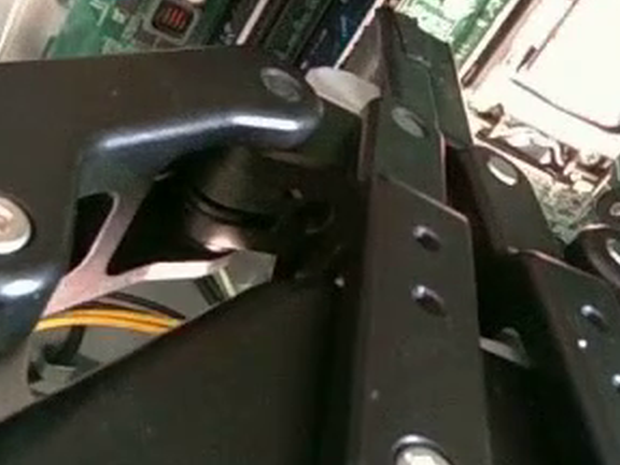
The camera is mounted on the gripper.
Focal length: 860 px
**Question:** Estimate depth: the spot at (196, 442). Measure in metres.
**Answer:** About 0.072m

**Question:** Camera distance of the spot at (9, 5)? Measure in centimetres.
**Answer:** About 20.6cm

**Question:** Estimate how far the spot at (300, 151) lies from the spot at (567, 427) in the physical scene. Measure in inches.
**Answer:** About 2.0in

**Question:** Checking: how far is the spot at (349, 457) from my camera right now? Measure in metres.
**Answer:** About 0.068m

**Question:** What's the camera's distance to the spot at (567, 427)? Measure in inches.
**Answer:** About 3.4in

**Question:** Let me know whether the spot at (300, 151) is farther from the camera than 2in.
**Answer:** Yes

